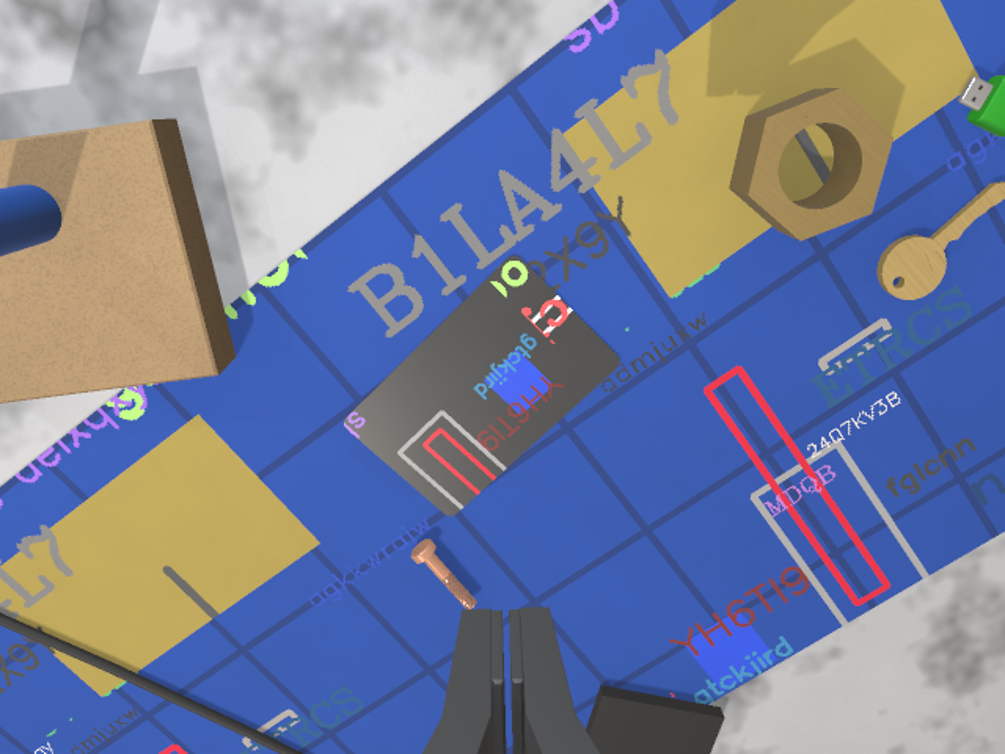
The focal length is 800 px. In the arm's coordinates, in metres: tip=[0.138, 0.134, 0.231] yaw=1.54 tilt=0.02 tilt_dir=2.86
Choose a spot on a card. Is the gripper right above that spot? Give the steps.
Card: at (482, 387)
Spot straight below the gripper: (497, 380)
Error right in the image ~ -0.005 m
Error up in the image ~ -0.002 m
Image right, in the arm's axes = (cos(yaw), sin(yaw)) = (cos(1.54), sin(1.54)) = (0.031, 1.000)
Image up, in the arm's axes = (-sin(yaw), cos(yaw)) = (-1.000, 0.031)
Move = error right * image right + error up * image up = -0.005 * (0.031, 1.000) + (-0.002) * (-1.000, 0.031) = (0.002, -0.005) m
Goal = tip + move = (0.138, 0.134) + (0.002, -0.005) = (0.140, 0.129) m
Length of the move = sqrt(0.002**2 + (-0.005)**2) = 0.005 m
Lined up (within 0.02 m)? 0.005 < 0.02, so yes
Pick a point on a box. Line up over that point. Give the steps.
Box: at (109, 267)
Spot straight below the gripper: (497, 380)
Error right in the image ~ -0.117 m
Error up in the image ~ 0.047 m
Image right, in the arm's axes = (cos(yaw), sin(yaw)) = (cos(1.54), sin(1.54)) = (0.031, 1.000)
Image up, in the arm's axes = (-sin(yaw), cos(yaw)) = (-1.000, 0.031)
Move = error right * image right + error up * image up = -0.117 * (0.031, 1.000) + 0.047 * (-1.000, 0.031) = (-0.051, -0.116) m
Goal = tip + move = (0.138, 0.134) + (-0.051, -0.116) = (0.087, 0.018) m
Length of the move = sqrt((-0.051)**2 + (-0.116)**2) = 0.127 m
Lined up already (within 0.02 m)? 0.127 >= 0.02, so no
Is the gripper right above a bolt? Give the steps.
Bolt: at (442, 572)
Spot straight below the gripper: (497, 380)
Error right in the image ~ -0.023 m
Error up in the image ~ -0.072 m
Image right, in the arm's axes = (cos(yaw), sin(yaw)) = (cos(1.54), sin(1.54)) = (0.031, 1.000)
Image up, in the arm's axes = (-sin(yaw), cos(yaw)) = (-1.000, 0.031)
Move = error right * image right + error up * image up = -0.023 * (0.031, 1.000) + (-0.072) * (-1.000, 0.031) = (0.071, -0.025) m
Goal = tip + move = (0.138, 0.134) + (0.071, -0.025) = (0.209, 0.109) m
Length of the move = sqrt(0.071**2 + (-0.025)**2) = 0.075 m
Lined up (within 0.02 m)? 0.075 >= 0.02, so no
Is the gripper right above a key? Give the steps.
Key: at (928, 253)
Spot straight below the gripper: (497, 380)
Error right in the image ~ 0.143 m
Error up in the image ~ 0.040 m
Image right, in the arm's axes = (cos(yaw), sin(yaw)) = (cos(1.54), sin(1.54)) = (0.031, 1.000)
Image up, in the arm's axes = (-sin(yaw), cos(yaw)) = (-1.000, 0.031)
Move = error right * image right + error up * image up = 0.143 * (0.031, 1.000) + 0.040 * (-1.000, 0.031) = (-0.036, 0.144) m
Goal = tip + move = (0.138, 0.134) + (-0.036, 0.144) = (0.102, 0.278) m
Length of the move = sqrt((-0.036)**2 + 0.144**2) = 0.148 m
Lined up (within 0.02 m)? 0.148 >= 0.02, so no
